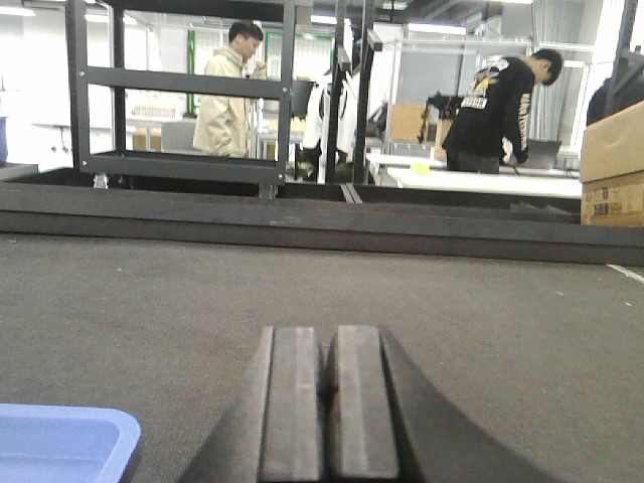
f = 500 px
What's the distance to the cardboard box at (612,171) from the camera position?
about 39.1 inches

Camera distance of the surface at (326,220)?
about 36.1 inches

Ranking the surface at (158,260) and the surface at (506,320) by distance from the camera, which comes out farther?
the surface at (158,260)

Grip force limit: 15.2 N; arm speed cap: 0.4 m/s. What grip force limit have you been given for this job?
The grip force limit is 15.2 N.

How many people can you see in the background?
I can see two people in the background.

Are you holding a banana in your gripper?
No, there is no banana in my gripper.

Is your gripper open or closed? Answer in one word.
Closed

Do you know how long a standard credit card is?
A standard credit card is about 85.6 mm long.

